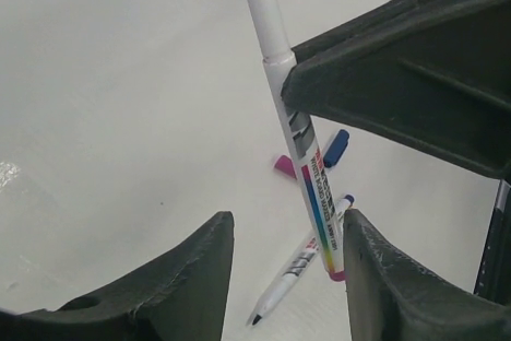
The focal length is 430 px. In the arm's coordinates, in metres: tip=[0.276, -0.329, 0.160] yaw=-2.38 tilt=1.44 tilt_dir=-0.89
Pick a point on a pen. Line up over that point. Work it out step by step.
Pen: at (277, 56)
Spot straight below the gripper: (169, 304)
Gap right in the picture ~ -0.027 m, after correcting for the viewing angle (in raw pixels, the point is right of the landing spot)
Gap up in the picture ~ 0.030 m
Picture right, in the arm's axes = (cos(yaw), sin(yaw)) = (cos(-2.38), sin(-2.38)) = (-0.724, -0.690)
Picture up, in the arm's axes = (-sin(yaw), cos(yaw)) = (0.690, -0.724)
Move = gap right * picture right + gap up * picture up = -0.027 * (-0.724, -0.690) + 0.030 * (0.690, -0.724) = (0.040, -0.003) m
Target = tip + move = (0.276, -0.329) + (0.040, -0.003) = (0.316, -0.332) m
Length of the move = sqrt(0.040**2 + (-0.003)**2) = 0.040 m
Lined up to begin with (within 0.02 m)? 0.040 >= 0.02, so no
